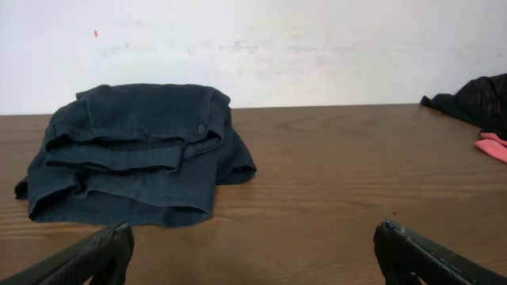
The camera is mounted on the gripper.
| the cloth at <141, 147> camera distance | 362 mm |
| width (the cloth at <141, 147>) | 278 mm |
